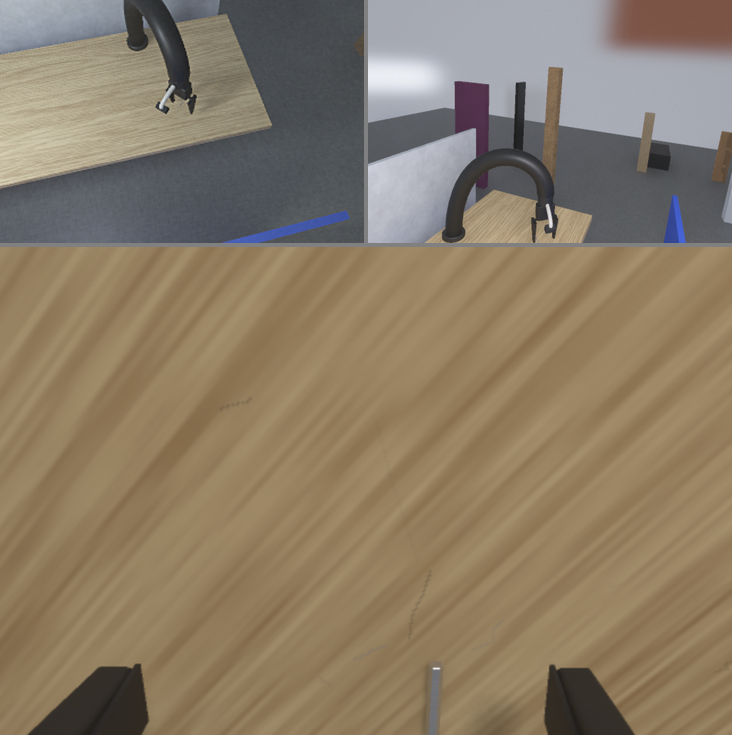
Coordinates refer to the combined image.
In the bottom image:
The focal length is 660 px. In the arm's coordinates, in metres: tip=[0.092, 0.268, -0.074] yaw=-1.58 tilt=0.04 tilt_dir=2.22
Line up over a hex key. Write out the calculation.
Hex key: at (431, 734)
Spot straight below the gripper: (359, 625)
Offset right in the image ≈ 0.017 m
Offset up in the image ≈ -0.027 m
Image right, in the arm's axes = (cos(yaw), sin(yaw)) = (cos(-1.58), sin(-1.58)) = (-0.009, -1.000)
Image up, in the arm's axes = (-sin(yaw), cos(yaw)) = (1.000, -0.009)
Move = offset right × image right + offset up × image up = 0.017 × (-0.009, -1.000) + (-0.027) × (1.000, -0.009) = (-0.027, -0.017) m
Target = tip + move = (0.092, 0.268) + (-0.027, -0.017) = (0.065, 0.251) m
Length of the move = √((-0.027)² + (-0.017)²) = 0.032 m
Lined up before the move (within 0.02 m)? 0.032 ≥ 0.02, so no
